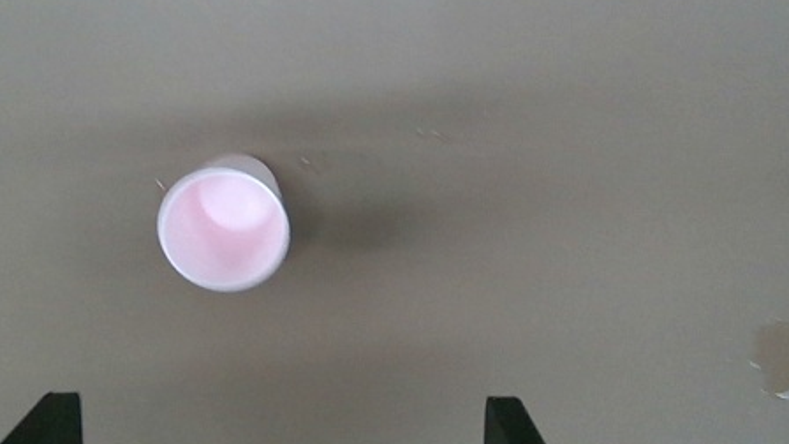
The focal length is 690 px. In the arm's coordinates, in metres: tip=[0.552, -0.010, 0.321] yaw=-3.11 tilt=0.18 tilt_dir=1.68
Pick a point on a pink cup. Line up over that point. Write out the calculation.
Pink cup: at (224, 221)
Spot straight below the gripper: (307, 119)
Offset right in the image ≈ -0.061 m
Offset up in the image ≈ -0.071 m
Image right, in the arm's axes = (cos(yaw), sin(yaw)) = (cos(-3.11), sin(-3.11)) = (-1.000, -0.032)
Image up, in the arm's axes = (-sin(yaw), cos(yaw)) = (0.032, -1.000)
Move = offset right · image right + offset up · image up = -0.061 · (-1.000, -0.032) + (-0.071) · (0.032, -1.000) = (0.059, 0.073) m
Target = tip + move = (0.552, -0.010) + (0.059, 0.073) = (0.611, 0.063) m
Length of the move = √(0.059² + 0.073²) = 0.094 m
Lined up before the move (within 0.02 m)? 0.094 ≥ 0.02, so no
